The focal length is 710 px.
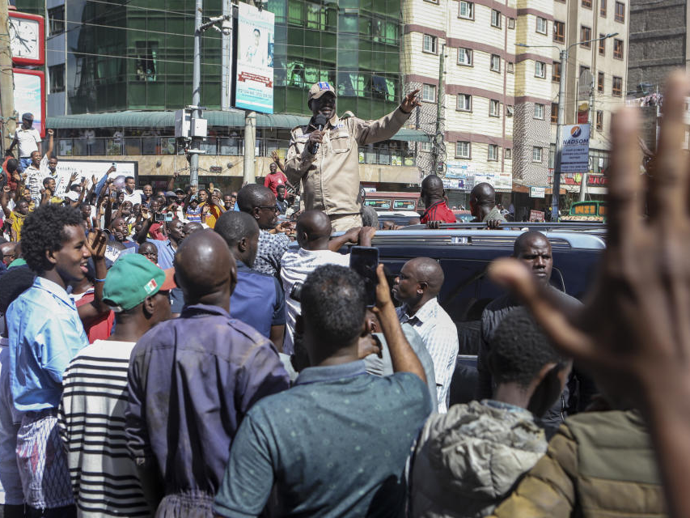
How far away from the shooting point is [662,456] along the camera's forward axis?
89 centimetres

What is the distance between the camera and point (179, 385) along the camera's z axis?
8.45ft

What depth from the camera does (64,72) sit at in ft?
127

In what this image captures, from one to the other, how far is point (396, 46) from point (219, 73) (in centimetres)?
1049

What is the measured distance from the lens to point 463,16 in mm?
41656

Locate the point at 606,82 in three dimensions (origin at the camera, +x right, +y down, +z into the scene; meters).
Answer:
(18.58, -12.57, 50.44)

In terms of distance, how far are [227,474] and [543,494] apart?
3.10 feet

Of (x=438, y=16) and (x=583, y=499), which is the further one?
(x=438, y=16)

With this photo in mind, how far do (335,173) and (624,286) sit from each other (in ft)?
15.9

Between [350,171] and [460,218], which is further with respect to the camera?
[460,218]

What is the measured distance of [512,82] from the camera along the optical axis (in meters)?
45.4

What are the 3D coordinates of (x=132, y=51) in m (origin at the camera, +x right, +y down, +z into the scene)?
(-10.43, -10.17, 34.57)

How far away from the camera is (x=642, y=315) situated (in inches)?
34.8

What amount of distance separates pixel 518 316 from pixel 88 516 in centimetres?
195

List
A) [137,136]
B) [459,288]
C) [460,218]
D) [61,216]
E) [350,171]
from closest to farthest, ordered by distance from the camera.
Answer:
[61,216] < [459,288] < [350,171] < [460,218] < [137,136]

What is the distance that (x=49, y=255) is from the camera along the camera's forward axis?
12.2 ft

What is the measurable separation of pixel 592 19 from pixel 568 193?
13.9 meters

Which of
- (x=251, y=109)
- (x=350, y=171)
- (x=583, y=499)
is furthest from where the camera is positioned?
(x=251, y=109)

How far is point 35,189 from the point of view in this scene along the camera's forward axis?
1322 centimetres

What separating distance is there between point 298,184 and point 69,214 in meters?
2.52

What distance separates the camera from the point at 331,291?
2.38 metres

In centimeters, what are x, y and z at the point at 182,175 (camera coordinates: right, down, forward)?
(-784, -404, 3403)
